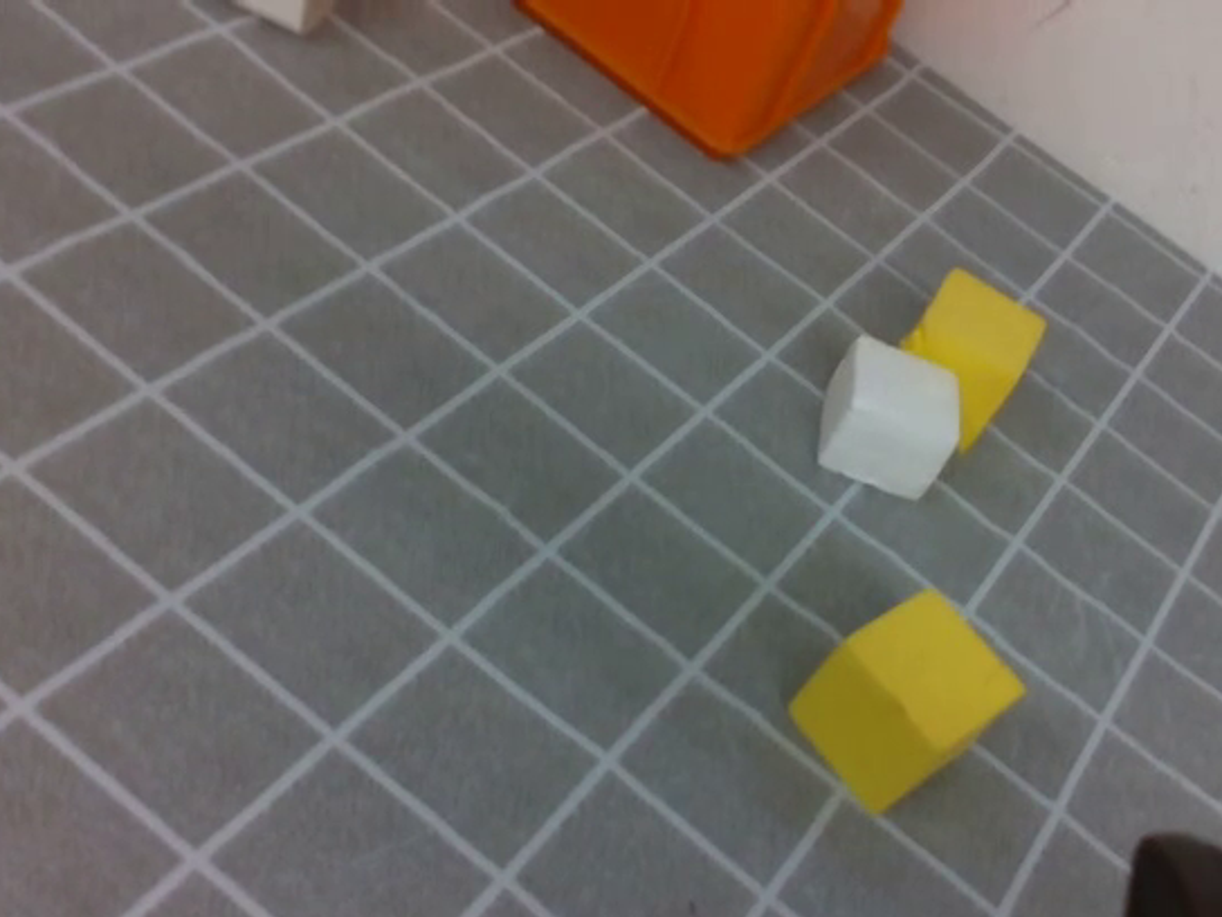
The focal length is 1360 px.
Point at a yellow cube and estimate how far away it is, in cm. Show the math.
Pixel: (901, 697)
Endpoints: (828, 759), (978, 634)
Apparent size = sqrt((978 - 828)**2 + (759 - 634)**2) = 195 px
Real size ~ 4.9 cm
Depth = focal length * real size / apparent size = 1360 * 4.9 / 195 = 34.2 cm
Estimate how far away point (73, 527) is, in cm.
30.8
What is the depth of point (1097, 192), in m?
0.566
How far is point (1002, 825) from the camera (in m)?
0.354
